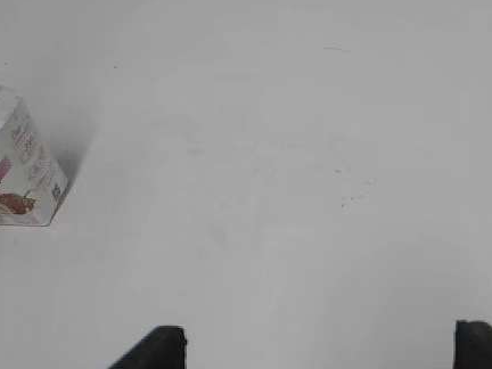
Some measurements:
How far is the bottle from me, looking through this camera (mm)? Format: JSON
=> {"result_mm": 397}
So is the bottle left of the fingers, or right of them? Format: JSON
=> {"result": "left"}
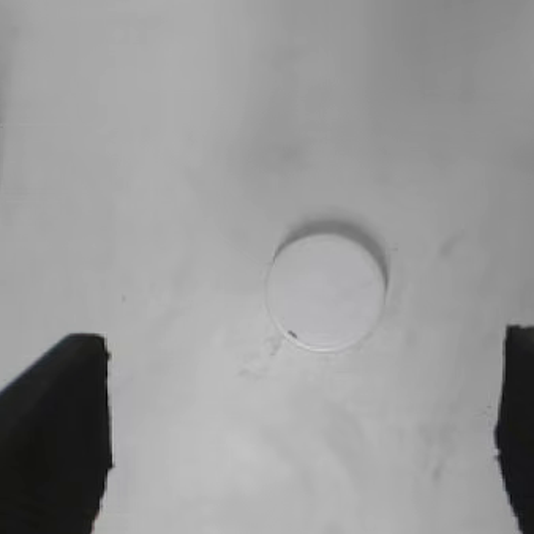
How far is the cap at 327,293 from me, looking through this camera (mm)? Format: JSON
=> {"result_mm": 251}
